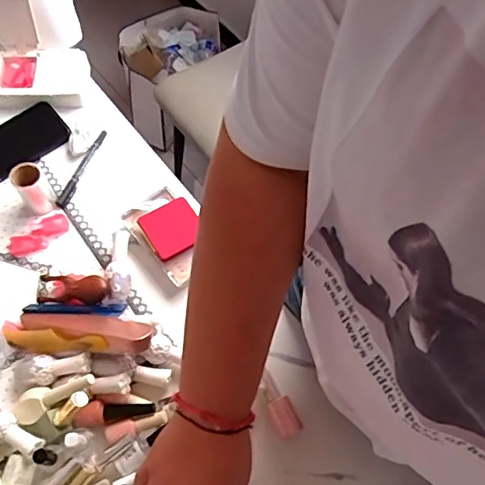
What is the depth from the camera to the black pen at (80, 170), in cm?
75.1
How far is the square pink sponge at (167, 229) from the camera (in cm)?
68.8
